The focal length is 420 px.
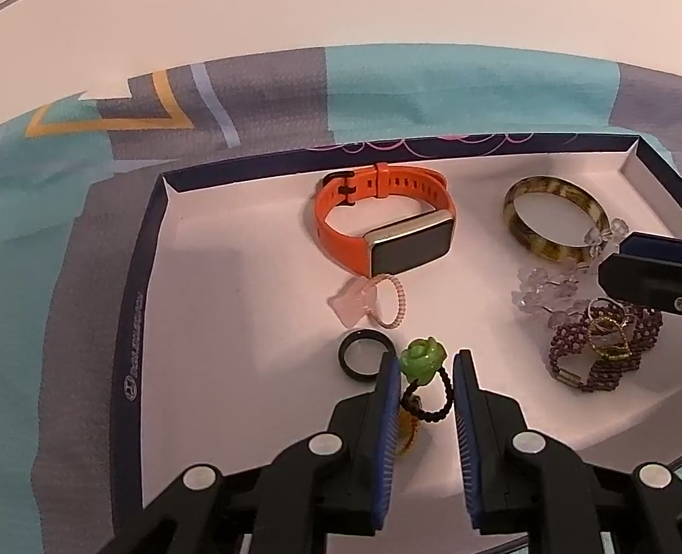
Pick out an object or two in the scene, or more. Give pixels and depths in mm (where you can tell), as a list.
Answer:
- purple bead bracelet (606, 351)
- orange smartwatch (386, 228): 170 mm
- clear bead bracelet (545, 292)
- white tray (231, 336): 169 mm
- pink ring (382, 299)
- black beaded band (411, 407)

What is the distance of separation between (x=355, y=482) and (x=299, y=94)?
0.253m

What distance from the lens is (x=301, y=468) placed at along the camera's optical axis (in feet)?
0.248

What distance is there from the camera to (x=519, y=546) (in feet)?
0.294

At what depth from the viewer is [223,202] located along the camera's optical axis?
8.25 inches

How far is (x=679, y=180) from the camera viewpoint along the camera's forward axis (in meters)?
0.186

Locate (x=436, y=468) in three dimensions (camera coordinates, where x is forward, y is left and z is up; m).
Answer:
(0.132, -0.031, -0.068)

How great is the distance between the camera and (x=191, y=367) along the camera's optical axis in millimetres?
160

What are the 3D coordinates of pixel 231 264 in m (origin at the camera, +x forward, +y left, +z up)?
(0.192, 0.052, 0.005)

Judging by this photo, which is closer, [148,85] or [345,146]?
[345,146]

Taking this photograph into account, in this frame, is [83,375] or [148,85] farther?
[148,85]

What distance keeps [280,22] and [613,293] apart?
259mm

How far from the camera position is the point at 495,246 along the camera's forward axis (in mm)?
193

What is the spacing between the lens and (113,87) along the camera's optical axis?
24.6cm

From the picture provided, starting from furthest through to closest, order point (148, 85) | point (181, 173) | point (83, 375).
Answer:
point (148, 85)
point (181, 173)
point (83, 375)

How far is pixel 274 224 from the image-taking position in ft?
0.677

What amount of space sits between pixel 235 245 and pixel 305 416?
3.62 inches
